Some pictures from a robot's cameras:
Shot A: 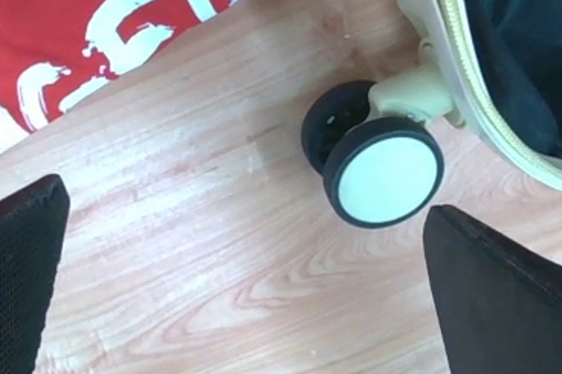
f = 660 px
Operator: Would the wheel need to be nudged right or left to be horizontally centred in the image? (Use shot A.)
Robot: left
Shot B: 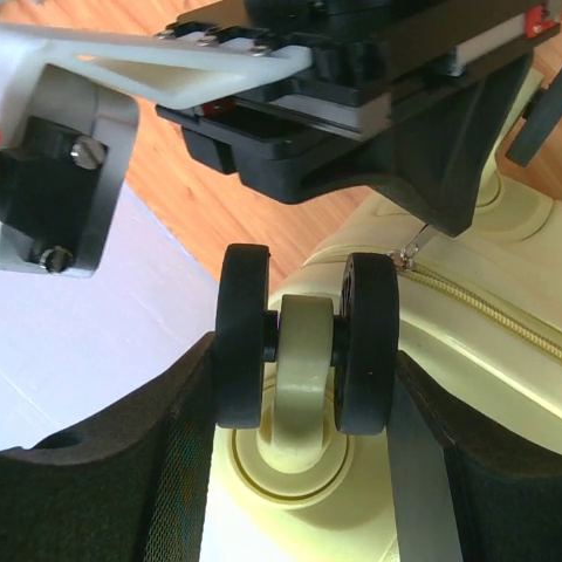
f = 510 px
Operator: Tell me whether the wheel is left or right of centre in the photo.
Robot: right
